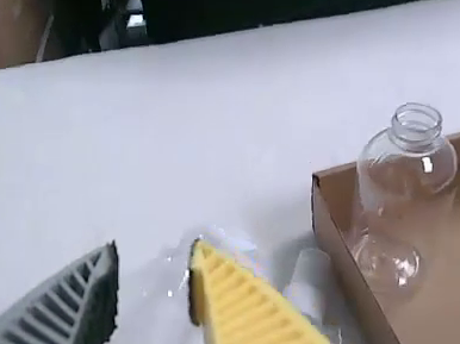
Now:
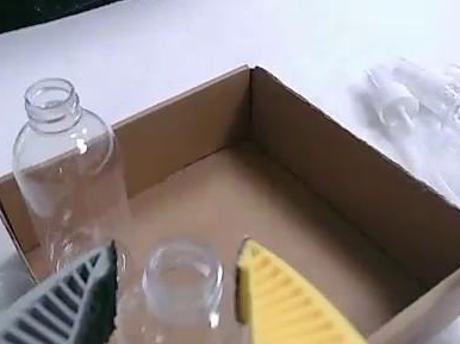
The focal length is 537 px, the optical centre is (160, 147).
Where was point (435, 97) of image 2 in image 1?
out of view
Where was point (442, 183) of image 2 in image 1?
out of view
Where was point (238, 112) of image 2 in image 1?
out of view
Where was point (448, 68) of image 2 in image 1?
out of view
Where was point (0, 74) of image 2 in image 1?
[300, 61]
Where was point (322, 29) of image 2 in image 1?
out of view
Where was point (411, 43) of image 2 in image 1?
out of view
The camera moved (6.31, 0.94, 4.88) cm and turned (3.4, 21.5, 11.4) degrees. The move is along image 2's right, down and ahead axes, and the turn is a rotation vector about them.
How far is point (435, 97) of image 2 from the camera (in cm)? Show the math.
In image 1: out of view, so can't triangulate
Estimated depth ≈ 40.4 cm
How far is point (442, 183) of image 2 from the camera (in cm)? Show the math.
In image 1: out of view, so can't triangulate
Estimated depth ≈ 34.4 cm
